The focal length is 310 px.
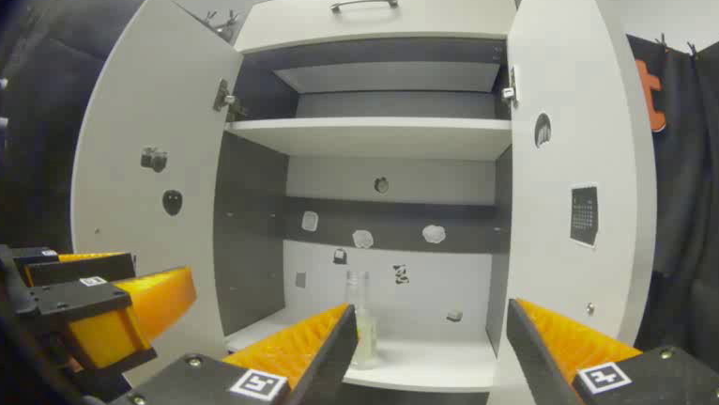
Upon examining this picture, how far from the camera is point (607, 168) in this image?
13.3 centimetres

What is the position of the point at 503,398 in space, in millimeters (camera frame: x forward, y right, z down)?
(309, 179, 327)

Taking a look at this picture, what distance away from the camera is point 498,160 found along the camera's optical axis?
583mm

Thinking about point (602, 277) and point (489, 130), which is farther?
point (489, 130)

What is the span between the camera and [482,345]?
1.845 ft

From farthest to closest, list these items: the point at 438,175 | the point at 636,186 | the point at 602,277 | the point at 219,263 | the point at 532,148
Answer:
the point at 438,175 → the point at 219,263 → the point at 532,148 → the point at 602,277 → the point at 636,186

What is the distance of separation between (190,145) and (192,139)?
0.035 ft

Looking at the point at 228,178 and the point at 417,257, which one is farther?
the point at 417,257

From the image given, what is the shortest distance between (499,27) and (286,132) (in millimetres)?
390

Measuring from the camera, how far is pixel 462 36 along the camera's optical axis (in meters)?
0.360

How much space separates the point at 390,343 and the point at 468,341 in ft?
0.583

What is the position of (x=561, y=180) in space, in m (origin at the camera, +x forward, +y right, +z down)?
(0.206, 0.164, -0.018)

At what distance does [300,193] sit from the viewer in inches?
29.00

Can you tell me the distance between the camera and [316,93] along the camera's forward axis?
703 millimetres

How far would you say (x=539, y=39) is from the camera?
0.224 m

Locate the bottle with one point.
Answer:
(361, 319)

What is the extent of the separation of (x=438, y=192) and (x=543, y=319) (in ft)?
1.933

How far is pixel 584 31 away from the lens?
134 mm
